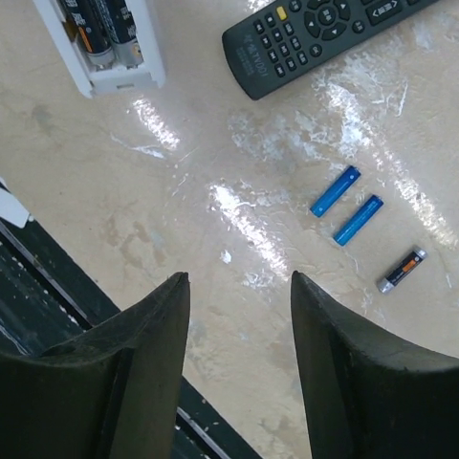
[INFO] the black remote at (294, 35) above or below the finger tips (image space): above
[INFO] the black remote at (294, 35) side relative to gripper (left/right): right
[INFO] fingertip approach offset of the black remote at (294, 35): 16.1 centimeters
